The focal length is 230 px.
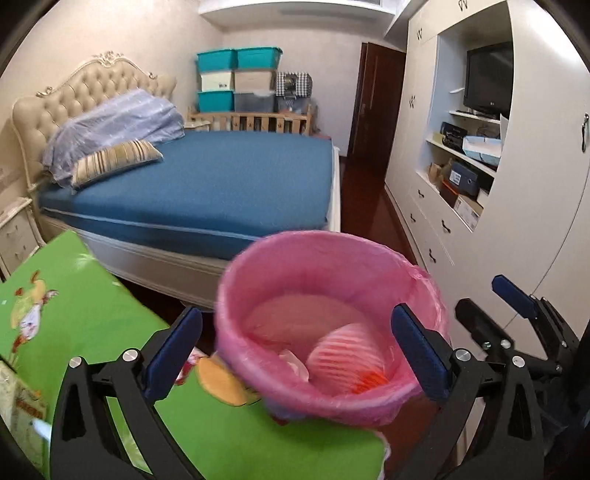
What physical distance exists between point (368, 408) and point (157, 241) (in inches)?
31.26

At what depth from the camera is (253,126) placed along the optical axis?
269.8 centimetres

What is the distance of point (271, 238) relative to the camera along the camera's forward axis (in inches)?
10.79

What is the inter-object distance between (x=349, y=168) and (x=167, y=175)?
294.6 centimetres

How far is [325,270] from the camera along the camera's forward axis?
1.066 feet

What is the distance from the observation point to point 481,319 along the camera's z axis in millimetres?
104

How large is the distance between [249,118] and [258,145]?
5.445 ft

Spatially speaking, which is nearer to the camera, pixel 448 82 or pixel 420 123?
pixel 448 82

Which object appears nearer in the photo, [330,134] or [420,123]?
[420,123]

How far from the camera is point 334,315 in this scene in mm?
349

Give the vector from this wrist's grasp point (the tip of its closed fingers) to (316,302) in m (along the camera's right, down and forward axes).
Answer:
(0.031, 0.058, 0.223)

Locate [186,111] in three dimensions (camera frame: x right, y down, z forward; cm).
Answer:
(-152.6, -183.7, 249.0)

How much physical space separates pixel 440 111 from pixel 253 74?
2270 mm

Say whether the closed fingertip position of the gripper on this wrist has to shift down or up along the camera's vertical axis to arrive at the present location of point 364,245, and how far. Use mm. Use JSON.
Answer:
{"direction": "up", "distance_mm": 34}

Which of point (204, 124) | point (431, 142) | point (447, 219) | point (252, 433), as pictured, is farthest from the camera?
point (204, 124)

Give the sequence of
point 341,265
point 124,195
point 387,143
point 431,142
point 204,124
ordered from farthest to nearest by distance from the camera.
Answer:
point 387,143 → point 204,124 → point 431,142 → point 124,195 → point 341,265

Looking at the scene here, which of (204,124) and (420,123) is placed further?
(204,124)

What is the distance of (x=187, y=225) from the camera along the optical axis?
0.644 metres

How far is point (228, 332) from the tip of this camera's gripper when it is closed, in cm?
6.5

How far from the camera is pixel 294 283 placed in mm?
330

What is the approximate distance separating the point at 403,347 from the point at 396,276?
20.0 cm

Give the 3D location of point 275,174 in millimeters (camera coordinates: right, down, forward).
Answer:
(-91, -296, 925)

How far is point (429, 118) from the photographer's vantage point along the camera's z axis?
4.452 ft

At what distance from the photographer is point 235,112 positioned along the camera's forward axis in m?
2.619

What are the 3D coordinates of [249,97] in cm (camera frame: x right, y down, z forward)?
(-62.8, -193.0, 249.1)

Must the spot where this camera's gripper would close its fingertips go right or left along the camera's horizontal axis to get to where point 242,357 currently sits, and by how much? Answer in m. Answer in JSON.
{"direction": "left", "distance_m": 0.038}

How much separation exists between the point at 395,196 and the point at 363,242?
2.070 metres
